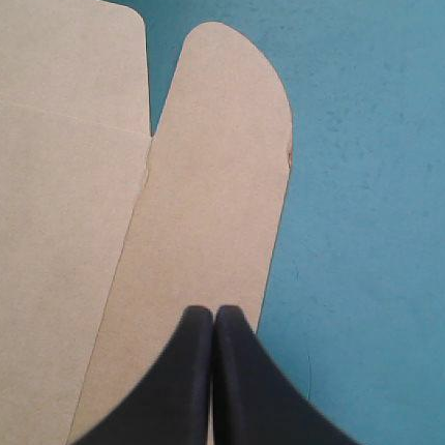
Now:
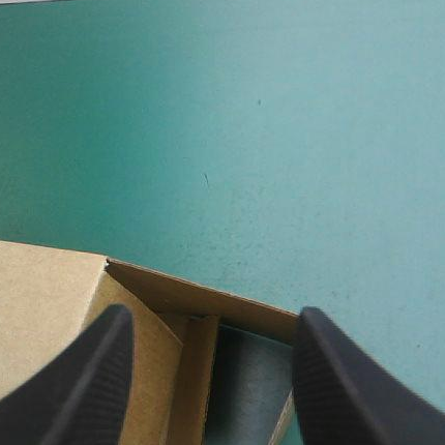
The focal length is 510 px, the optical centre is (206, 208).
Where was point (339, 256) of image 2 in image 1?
[397, 26]
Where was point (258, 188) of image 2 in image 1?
out of view
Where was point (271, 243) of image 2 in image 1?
[321, 7]
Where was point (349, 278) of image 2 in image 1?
[405, 50]
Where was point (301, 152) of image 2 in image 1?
out of view
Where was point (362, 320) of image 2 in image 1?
[415, 93]
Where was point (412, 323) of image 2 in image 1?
out of view
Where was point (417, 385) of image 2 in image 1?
out of view
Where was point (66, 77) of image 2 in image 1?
out of view
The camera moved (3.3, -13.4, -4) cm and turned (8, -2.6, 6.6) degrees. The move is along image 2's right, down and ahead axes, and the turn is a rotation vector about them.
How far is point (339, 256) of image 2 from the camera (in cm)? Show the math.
In image 1: (397, 26)
Lens distortion: small
Without the rotation = (397, 26) rotated by (-8, 2.6, -6.6) degrees = (397, 79)
Disparity in y = 79 - 256 = -177 px
Pixels from centre = 79 - 208 = -129 px
Depth = (focal length * move down - pixels from centre * move ahead) / disparity = (510 * (-13.4) - (-129) * (-4)) / (-177) = (-6834 - 516) / (-177) = -7350 / (-177) = 41.5 cm
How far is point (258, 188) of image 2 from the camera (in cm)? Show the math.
In image 1: out of view, so can't triangulate
Estimated depth ~ 45.3 cm
